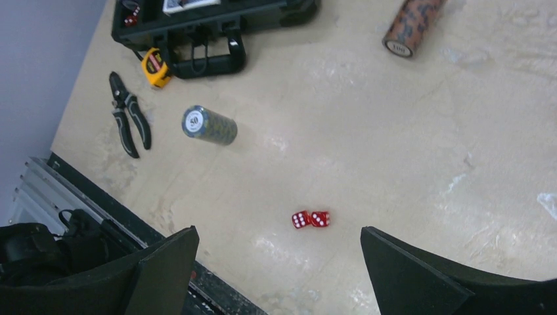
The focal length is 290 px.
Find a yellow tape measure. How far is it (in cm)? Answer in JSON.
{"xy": [155, 68], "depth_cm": 44.6}
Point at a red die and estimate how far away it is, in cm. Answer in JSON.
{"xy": [320, 216], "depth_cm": 31.9}
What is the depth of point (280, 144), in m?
0.367
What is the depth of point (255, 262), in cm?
36.2
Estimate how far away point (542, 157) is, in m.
0.259
